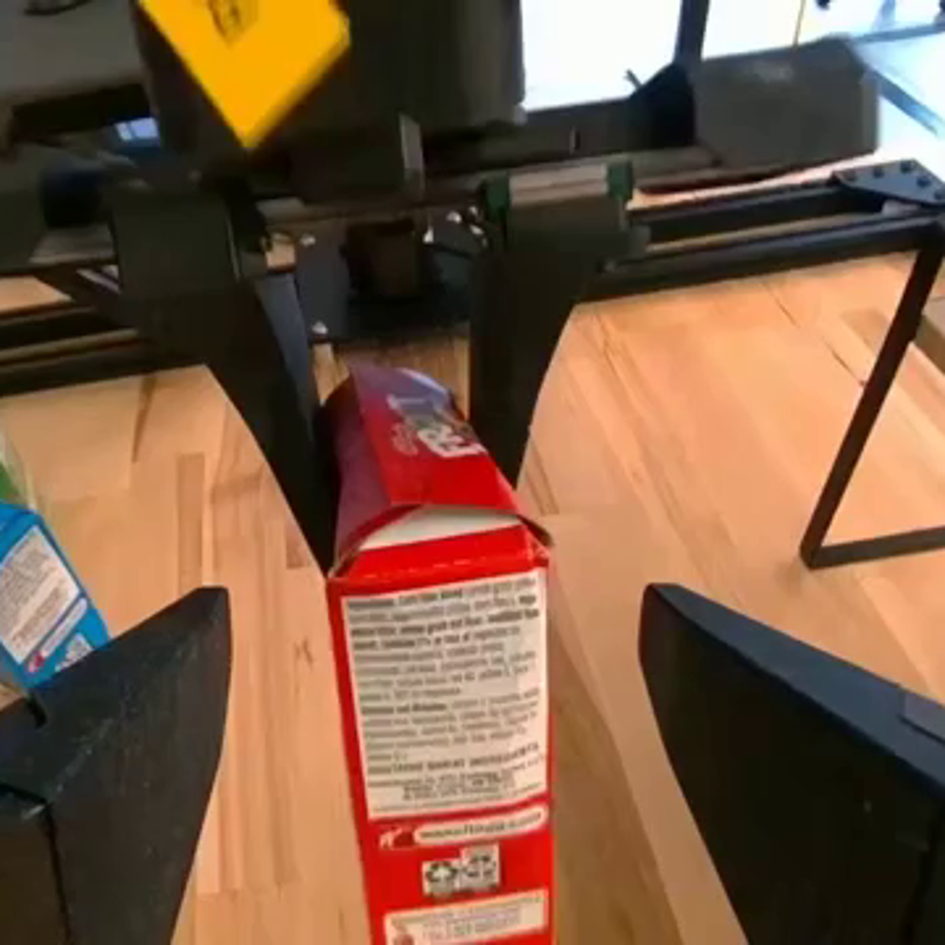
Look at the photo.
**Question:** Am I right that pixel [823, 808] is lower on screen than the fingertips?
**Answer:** yes

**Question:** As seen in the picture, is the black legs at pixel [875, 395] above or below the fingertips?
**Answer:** above

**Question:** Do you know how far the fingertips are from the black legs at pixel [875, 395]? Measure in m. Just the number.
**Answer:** 0.295

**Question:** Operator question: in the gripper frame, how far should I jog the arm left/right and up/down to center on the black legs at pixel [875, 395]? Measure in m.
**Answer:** right: 0.188, then down: 0.032

